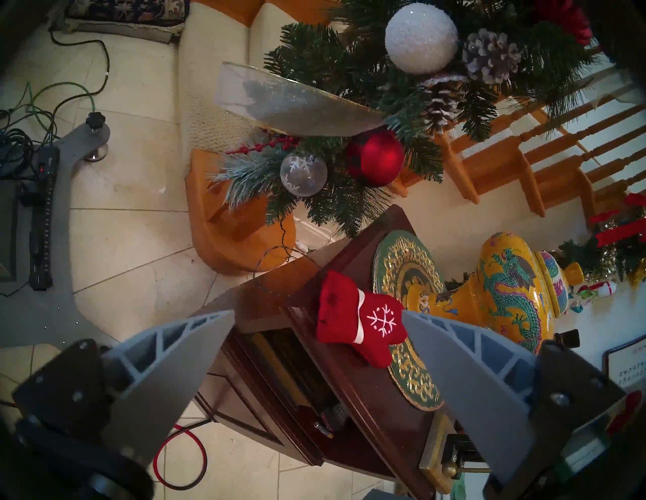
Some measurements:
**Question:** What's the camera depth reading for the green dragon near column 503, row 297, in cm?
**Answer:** 22.0 cm

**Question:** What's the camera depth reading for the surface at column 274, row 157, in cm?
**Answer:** 40.8 cm

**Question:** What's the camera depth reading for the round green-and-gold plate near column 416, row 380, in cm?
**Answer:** 28.1 cm

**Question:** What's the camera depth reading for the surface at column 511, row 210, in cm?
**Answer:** 79.5 cm

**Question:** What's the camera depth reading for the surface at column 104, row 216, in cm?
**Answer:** 66.6 cm

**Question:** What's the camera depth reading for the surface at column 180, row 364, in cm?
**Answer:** 6.9 cm

